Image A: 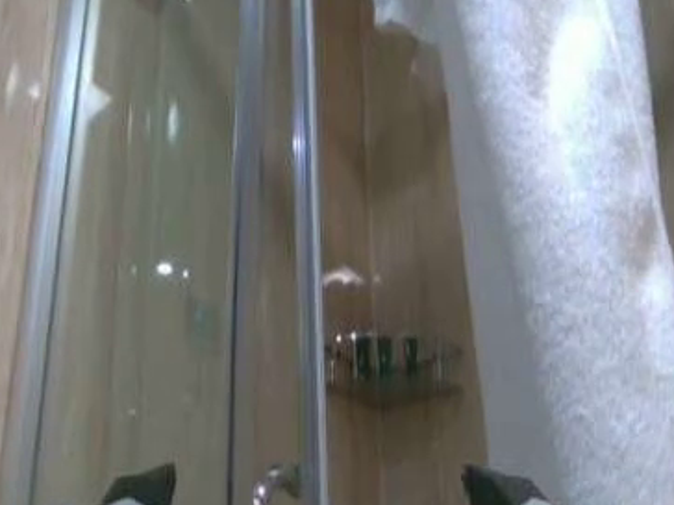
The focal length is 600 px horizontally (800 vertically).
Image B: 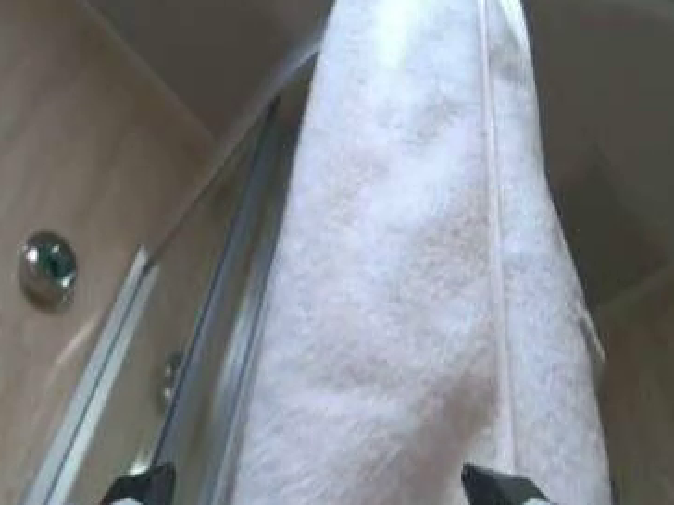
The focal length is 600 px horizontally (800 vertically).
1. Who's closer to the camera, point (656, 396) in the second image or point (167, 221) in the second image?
point (167, 221) in the second image
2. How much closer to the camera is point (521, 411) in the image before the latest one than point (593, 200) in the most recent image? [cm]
85.9 cm
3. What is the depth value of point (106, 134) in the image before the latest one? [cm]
90.5 cm
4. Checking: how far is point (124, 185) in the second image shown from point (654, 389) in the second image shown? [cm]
104.8 cm
